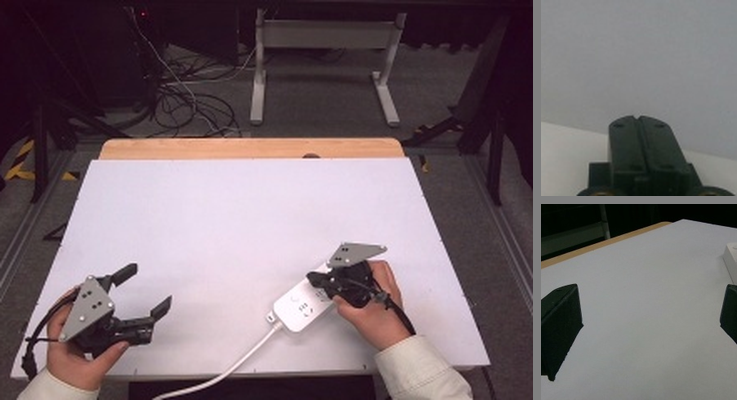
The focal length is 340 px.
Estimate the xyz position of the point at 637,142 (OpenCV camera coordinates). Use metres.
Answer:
(-0.001, 0.011, 0.086)

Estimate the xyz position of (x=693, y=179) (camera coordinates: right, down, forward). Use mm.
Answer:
(13, 19, 80)

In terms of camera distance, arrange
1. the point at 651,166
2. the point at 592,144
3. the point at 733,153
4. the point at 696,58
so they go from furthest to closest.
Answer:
the point at 696,58 → the point at 733,153 → the point at 592,144 → the point at 651,166

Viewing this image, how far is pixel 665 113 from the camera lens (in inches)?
6.52

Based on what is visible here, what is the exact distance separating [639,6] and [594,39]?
38 mm

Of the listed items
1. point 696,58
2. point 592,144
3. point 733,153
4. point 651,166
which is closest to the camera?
point 651,166

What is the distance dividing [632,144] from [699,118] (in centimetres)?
8.6

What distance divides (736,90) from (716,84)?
10mm

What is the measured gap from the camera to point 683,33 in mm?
198

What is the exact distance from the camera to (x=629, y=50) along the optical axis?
0.616 ft

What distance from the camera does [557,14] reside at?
7.87 inches

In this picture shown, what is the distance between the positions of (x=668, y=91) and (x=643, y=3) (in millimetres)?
67

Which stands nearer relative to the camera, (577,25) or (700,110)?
(700,110)

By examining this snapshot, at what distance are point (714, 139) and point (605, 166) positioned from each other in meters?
0.085

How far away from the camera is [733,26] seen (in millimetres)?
204

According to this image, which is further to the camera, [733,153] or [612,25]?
[612,25]

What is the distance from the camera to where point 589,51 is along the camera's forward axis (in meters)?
0.185

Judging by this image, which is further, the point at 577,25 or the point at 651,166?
the point at 577,25

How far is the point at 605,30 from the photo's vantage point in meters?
0.195

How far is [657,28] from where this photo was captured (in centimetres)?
19.9

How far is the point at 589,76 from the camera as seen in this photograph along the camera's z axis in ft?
0.574

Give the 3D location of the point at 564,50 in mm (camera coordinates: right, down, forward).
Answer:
(-41, -26, 184)

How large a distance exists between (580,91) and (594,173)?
89 millimetres
